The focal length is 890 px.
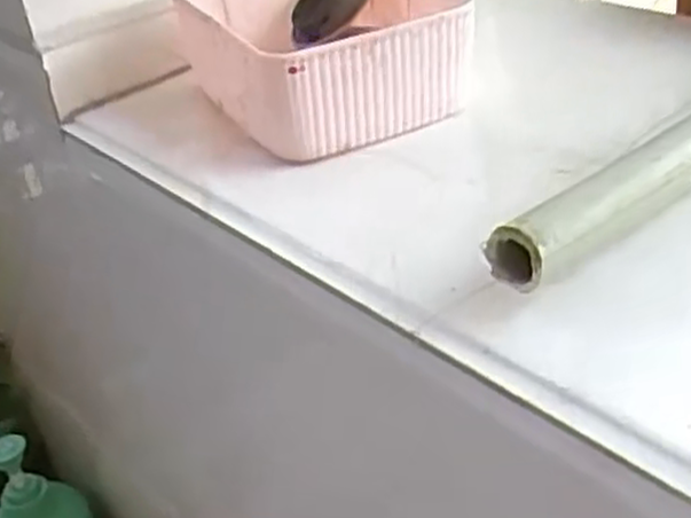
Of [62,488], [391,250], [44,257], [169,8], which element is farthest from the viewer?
[44,257]

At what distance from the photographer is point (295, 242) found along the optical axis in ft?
0.99

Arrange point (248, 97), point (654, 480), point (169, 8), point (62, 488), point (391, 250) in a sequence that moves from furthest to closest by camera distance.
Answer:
point (62, 488) → point (169, 8) → point (248, 97) → point (391, 250) → point (654, 480)

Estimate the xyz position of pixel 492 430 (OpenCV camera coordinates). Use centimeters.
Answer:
(4.1, 4.8, 25.0)

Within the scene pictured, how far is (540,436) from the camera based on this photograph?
9.09 inches

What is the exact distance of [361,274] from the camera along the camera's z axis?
283mm

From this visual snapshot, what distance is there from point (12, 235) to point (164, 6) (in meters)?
0.69

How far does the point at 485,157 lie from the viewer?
0.34m

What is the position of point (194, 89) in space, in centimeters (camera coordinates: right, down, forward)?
(-7.0, -7.9, 41.9)

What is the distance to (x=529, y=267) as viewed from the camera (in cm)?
24.2

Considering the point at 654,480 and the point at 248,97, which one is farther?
the point at 248,97

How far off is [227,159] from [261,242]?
0.07 m

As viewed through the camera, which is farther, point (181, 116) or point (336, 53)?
point (181, 116)

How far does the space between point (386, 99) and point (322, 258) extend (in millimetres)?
94

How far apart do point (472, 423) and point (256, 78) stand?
0.16 m

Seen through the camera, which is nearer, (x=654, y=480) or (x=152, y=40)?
(x=654, y=480)

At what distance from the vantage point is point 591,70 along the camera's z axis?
37.6 cm

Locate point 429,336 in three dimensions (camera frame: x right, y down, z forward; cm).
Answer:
(2.4, 2.2, 25.5)

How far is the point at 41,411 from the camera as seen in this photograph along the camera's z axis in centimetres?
74.8

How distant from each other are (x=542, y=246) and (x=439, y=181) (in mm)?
94

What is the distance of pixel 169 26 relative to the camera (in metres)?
0.41

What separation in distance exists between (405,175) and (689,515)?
0.17m

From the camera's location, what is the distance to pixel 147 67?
44.4 centimetres
